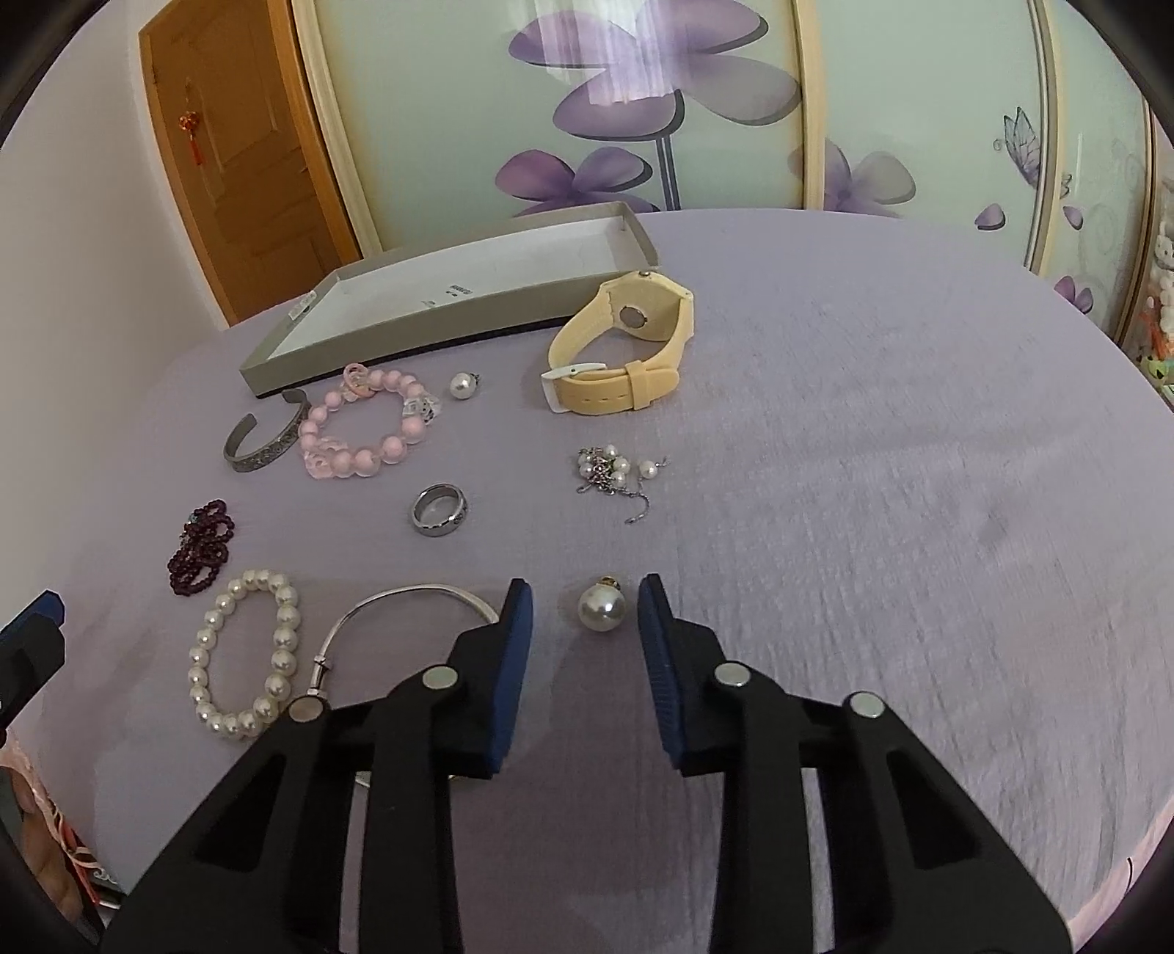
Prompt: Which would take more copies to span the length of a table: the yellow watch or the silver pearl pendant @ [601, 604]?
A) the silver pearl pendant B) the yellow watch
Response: A) the silver pearl pendant

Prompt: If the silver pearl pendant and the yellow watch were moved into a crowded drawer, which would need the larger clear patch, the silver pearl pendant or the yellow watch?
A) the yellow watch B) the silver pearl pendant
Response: A) the yellow watch

